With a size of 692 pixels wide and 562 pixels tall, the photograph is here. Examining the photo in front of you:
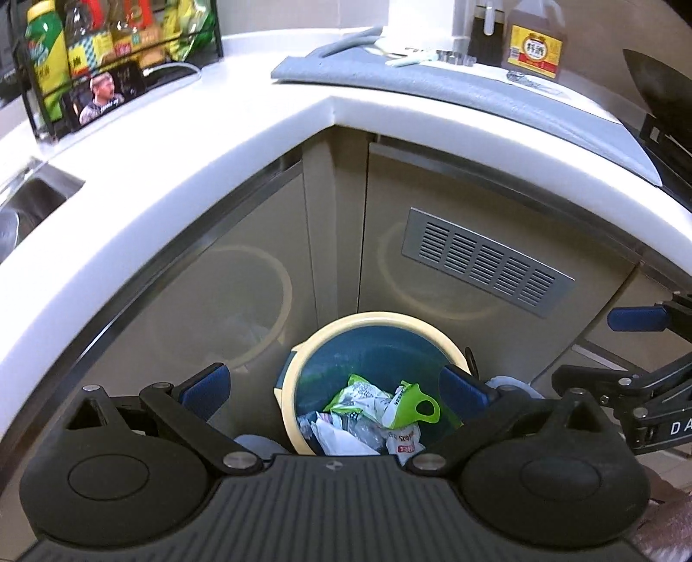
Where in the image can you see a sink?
(30, 199)

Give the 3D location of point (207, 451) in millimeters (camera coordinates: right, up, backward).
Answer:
(-30, -38, -63)

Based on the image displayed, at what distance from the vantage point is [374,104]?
0.951 feet

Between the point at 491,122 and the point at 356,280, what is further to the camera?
the point at 356,280

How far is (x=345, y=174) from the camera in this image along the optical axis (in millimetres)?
399

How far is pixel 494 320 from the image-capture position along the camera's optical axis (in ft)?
1.413

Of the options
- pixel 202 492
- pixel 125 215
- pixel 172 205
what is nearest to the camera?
pixel 202 492

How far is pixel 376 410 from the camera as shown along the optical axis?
0.551m

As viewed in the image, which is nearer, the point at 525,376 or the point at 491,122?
the point at 491,122

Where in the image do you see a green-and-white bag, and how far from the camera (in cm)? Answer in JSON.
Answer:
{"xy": [384, 399], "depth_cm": 56.1}

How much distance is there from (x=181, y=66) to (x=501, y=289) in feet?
2.214

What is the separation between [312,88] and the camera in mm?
321

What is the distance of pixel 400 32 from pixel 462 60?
0.619ft

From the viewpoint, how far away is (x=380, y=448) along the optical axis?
52.6 centimetres

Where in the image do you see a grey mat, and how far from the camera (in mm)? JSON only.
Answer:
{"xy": [454, 82], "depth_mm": 285}

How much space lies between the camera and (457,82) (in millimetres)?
285

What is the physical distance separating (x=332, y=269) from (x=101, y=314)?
0.386m

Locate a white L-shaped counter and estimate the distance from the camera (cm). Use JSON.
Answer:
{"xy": [216, 143], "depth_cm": 23.0}

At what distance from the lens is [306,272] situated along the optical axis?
0.453 meters

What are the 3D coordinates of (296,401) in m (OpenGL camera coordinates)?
(-0.063, -0.175, -0.473)

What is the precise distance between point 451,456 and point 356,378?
22.23 inches
